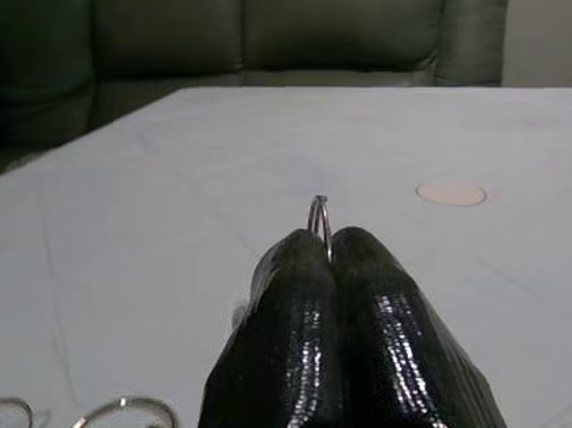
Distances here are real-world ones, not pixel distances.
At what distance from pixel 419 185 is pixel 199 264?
190mm

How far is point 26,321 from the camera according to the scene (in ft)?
0.869

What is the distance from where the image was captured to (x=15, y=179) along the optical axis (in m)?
0.463

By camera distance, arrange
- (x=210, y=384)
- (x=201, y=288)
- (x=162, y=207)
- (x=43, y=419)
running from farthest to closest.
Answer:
1. (x=162, y=207)
2. (x=201, y=288)
3. (x=43, y=419)
4. (x=210, y=384)

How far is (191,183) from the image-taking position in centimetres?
43.6

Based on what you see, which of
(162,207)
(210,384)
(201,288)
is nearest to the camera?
(210,384)

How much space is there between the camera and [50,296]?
285 millimetres

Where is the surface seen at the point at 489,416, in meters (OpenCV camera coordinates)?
(0.023, 0.023, 0.061)

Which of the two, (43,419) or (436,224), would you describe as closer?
(43,419)

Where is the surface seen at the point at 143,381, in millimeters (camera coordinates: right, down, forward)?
(-59, 69, 221)

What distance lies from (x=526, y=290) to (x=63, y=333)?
0.750ft

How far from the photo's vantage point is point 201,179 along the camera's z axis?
445 millimetres

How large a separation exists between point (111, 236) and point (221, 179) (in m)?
0.118

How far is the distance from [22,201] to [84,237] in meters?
0.101

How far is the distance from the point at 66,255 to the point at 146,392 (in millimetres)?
144

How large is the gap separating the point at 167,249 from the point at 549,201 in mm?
261

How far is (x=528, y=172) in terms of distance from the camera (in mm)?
431

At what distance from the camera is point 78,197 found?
1.378ft

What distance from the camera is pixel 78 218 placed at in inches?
14.98

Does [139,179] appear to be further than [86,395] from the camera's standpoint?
Yes

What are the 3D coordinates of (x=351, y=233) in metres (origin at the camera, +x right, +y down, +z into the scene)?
(0.012, 0.004, 0.103)

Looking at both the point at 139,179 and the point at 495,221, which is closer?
the point at 495,221

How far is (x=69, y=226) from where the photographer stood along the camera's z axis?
1.201 ft
